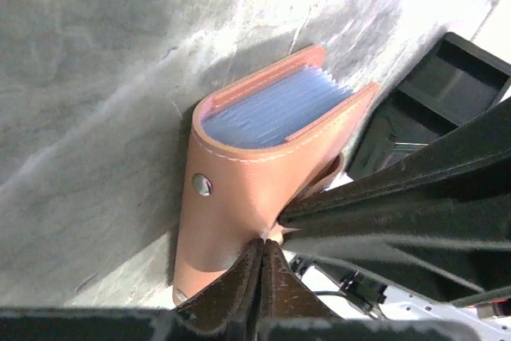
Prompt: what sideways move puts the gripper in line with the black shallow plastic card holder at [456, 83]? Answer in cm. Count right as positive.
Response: 16.7

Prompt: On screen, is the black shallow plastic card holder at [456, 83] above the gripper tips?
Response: yes

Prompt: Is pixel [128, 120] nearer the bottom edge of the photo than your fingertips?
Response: no

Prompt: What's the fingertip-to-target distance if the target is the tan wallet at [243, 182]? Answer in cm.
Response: 5.2

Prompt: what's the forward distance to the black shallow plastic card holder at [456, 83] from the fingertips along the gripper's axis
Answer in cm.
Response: 22.0

